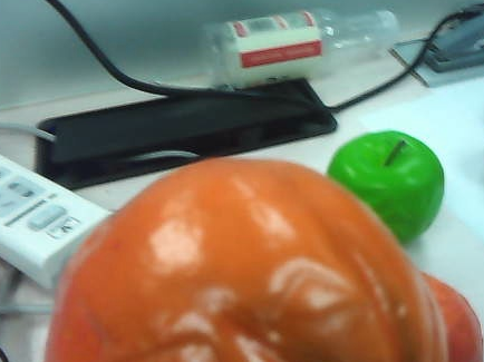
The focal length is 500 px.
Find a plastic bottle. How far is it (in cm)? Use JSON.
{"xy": [255, 51], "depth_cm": 47.5}
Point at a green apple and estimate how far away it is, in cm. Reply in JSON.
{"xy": [389, 168], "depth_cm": 31.8}
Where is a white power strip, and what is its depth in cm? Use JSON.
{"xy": [15, 211], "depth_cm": 33.6}
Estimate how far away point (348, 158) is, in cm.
33.2
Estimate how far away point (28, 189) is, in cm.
35.3
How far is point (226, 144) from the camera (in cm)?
45.0
